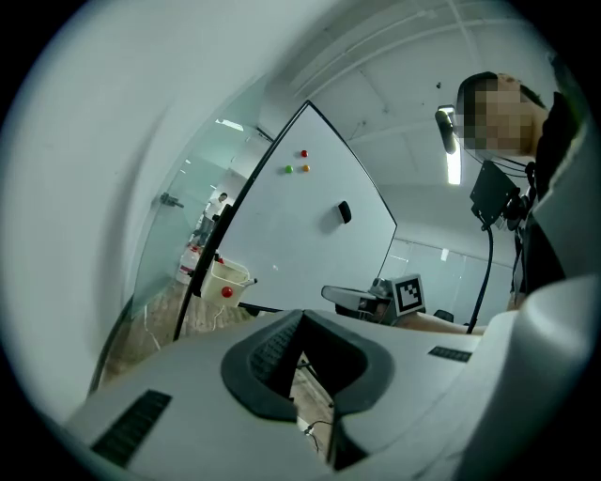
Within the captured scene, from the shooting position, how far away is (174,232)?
1.037 metres

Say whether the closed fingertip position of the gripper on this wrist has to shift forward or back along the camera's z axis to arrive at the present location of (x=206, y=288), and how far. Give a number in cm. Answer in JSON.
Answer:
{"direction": "forward", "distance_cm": 22.9}

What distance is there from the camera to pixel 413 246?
262.2cm

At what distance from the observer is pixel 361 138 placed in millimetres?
2247

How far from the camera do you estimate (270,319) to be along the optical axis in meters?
0.089

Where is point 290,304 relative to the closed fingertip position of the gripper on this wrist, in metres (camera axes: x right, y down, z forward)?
(-0.052, 0.257, 0.522)

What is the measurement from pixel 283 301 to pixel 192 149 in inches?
44.49

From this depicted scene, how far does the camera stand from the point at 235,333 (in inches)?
2.71

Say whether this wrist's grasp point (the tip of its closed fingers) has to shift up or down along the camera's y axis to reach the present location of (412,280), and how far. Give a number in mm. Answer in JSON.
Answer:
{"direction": "down", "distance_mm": 21}

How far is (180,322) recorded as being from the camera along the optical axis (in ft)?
1.231

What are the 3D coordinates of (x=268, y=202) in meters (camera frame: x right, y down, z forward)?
(-0.113, -0.130, 0.487)

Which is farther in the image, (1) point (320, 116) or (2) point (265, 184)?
(1) point (320, 116)

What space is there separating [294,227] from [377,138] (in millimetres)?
2954

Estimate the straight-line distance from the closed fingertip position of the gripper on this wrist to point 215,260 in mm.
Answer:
371

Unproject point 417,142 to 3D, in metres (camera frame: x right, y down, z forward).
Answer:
(2.090, -1.725, 1.799)

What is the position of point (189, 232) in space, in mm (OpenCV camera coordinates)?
(-1273, -75, 1392)

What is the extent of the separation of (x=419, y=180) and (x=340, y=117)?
2229mm

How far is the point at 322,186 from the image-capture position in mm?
602

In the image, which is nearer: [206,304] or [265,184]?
[265,184]

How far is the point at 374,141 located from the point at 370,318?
3243 millimetres

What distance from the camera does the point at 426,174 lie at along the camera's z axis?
2267 millimetres

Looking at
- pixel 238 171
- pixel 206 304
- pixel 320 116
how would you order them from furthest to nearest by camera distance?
pixel 238 171 > pixel 206 304 > pixel 320 116

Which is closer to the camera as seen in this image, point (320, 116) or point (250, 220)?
point (250, 220)

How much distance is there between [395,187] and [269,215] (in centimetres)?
397.7

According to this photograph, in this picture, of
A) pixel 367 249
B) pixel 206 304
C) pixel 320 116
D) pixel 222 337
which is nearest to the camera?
pixel 222 337

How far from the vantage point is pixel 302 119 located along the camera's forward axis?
1.588 feet

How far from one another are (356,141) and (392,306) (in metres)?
3.090
